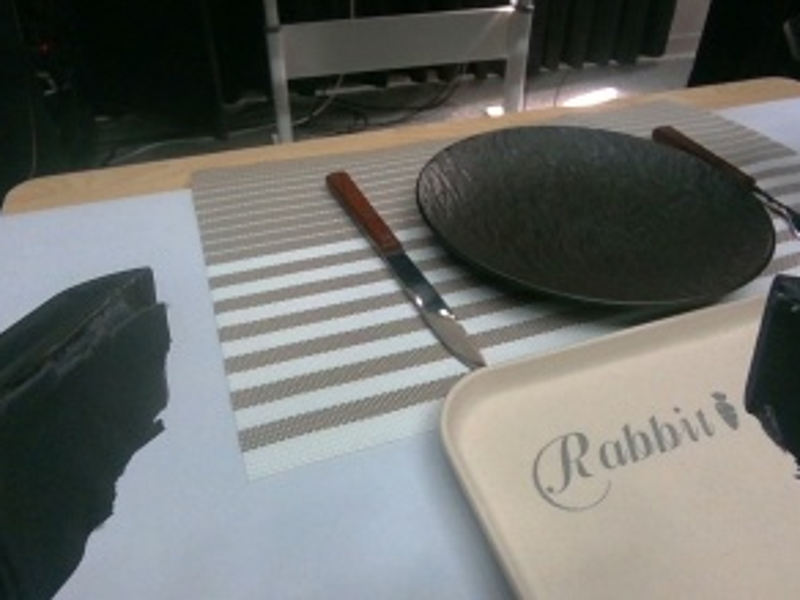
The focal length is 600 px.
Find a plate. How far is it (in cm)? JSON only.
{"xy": [593, 209], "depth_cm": 37.9}
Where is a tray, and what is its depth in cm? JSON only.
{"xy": [672, 491], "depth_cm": 22.3}
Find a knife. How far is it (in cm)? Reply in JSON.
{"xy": [404, 264], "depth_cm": 33.6}
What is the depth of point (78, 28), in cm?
172.5
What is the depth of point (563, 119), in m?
0.544
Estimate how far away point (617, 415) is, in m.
0.253
